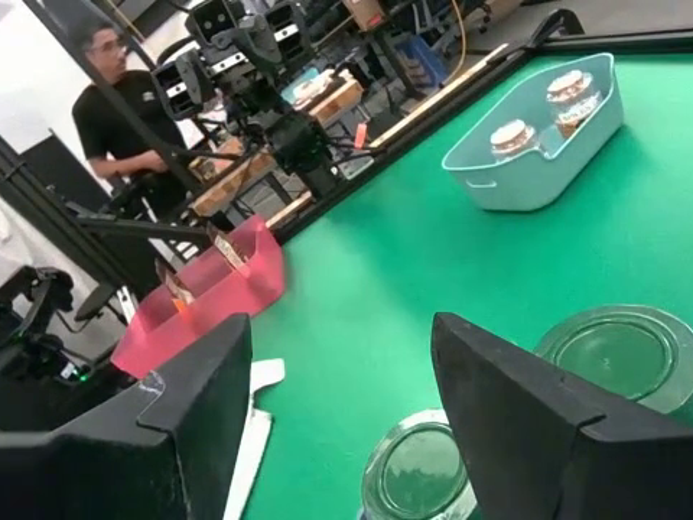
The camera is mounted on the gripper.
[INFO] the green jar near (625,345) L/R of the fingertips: right
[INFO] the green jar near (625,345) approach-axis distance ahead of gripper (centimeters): 2
